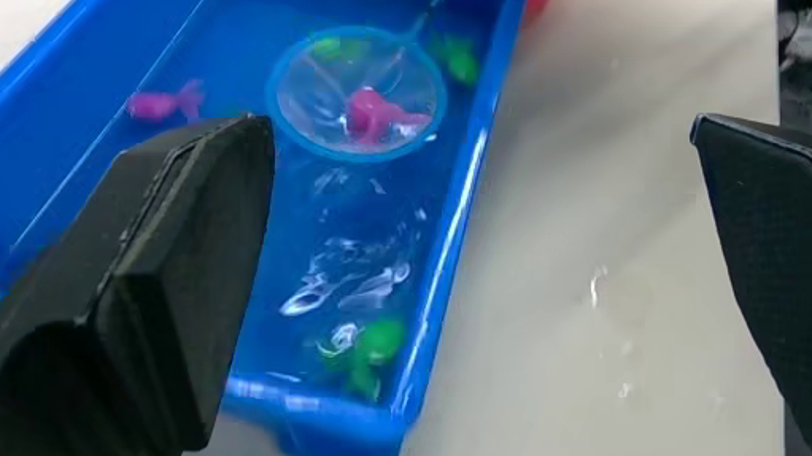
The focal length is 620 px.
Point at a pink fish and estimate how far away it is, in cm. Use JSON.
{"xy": [146, 105], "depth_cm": 29.7}
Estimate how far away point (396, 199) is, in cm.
29.4
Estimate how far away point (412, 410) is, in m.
0.191
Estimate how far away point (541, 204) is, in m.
0.319
